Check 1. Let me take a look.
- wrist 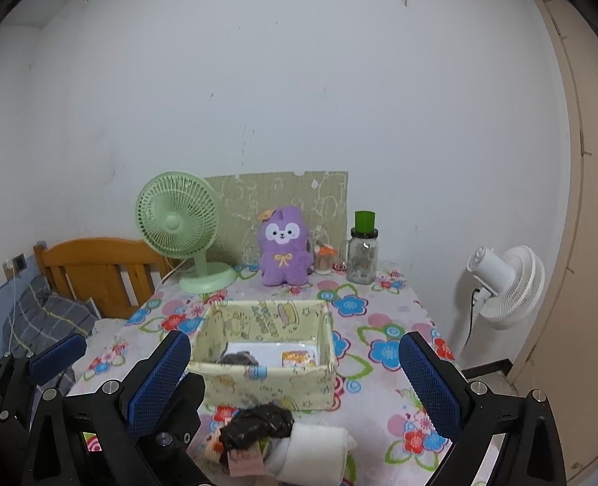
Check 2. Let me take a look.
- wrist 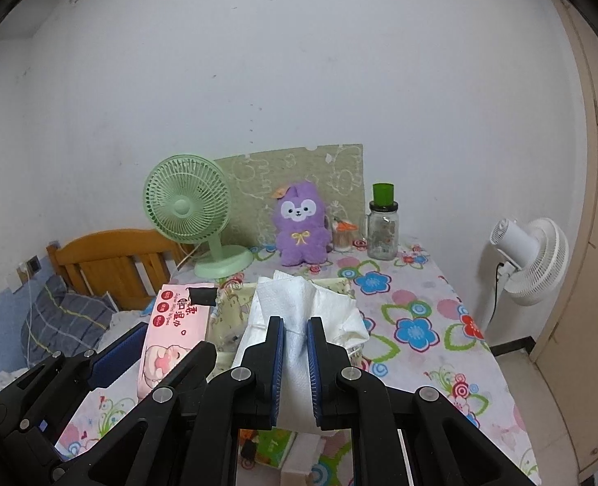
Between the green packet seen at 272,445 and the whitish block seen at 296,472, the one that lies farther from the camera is the green packet.
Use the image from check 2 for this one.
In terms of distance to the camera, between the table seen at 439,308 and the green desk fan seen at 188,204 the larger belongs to the green desk fan.
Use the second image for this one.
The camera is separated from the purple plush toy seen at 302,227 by 619 millimetres.
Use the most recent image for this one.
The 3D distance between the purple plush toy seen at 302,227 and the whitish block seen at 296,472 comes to 518 millimetres.
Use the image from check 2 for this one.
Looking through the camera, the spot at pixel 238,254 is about 685 millimetres away.
